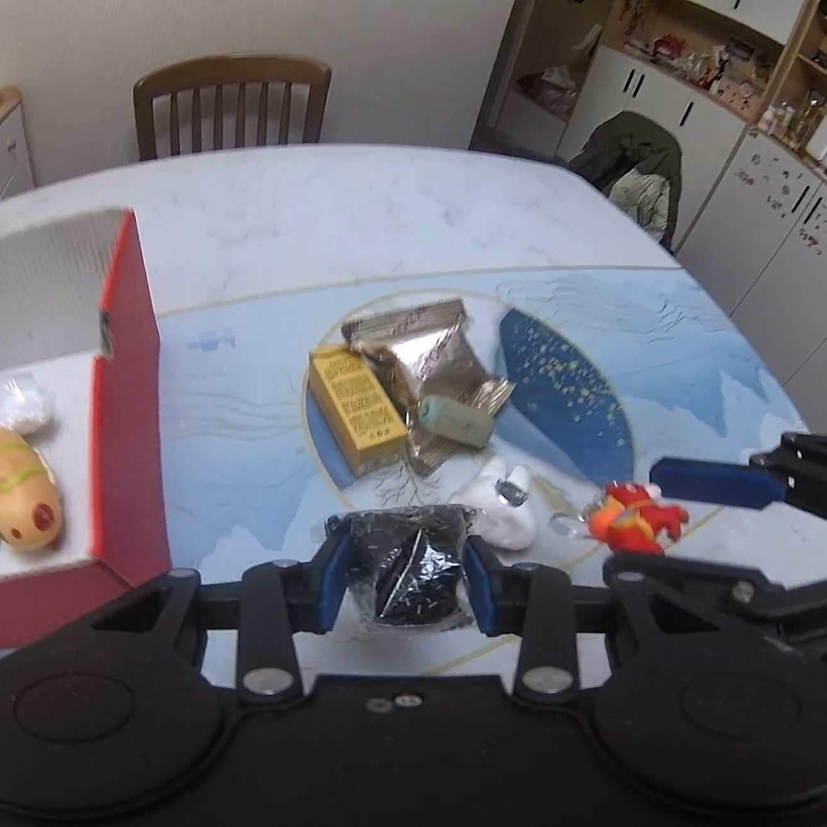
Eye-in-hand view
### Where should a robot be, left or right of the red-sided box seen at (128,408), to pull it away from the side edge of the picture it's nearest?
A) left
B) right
B) right

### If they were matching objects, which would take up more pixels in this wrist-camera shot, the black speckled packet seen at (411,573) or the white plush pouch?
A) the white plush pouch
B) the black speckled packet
B) the black speckled packet

